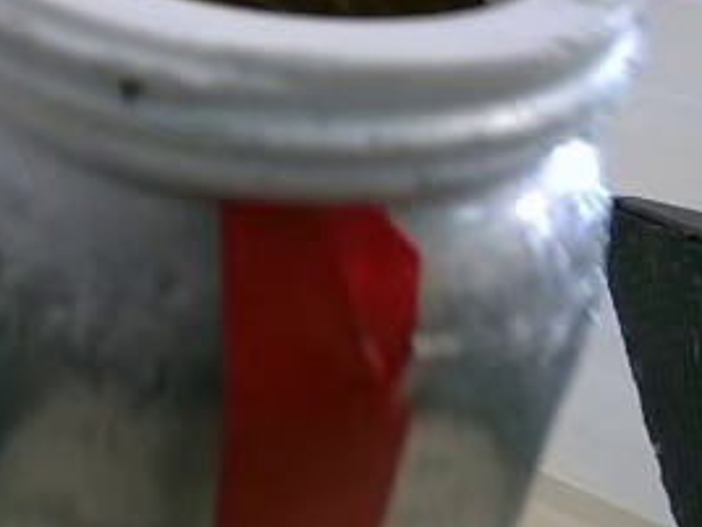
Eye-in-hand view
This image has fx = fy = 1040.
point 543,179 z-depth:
6.7 cm
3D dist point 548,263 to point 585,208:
0.6 cm
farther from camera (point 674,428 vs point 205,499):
point 674,428
